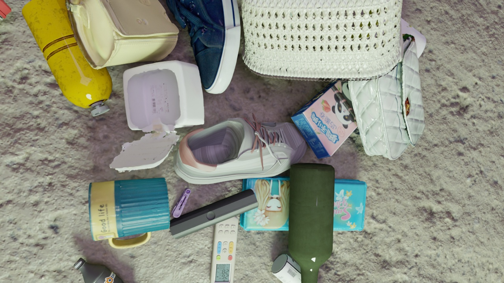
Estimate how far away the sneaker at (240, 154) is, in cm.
56.6
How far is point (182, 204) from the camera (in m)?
0.58
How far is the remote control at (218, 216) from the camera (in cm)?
58.3
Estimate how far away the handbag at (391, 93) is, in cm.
62.6
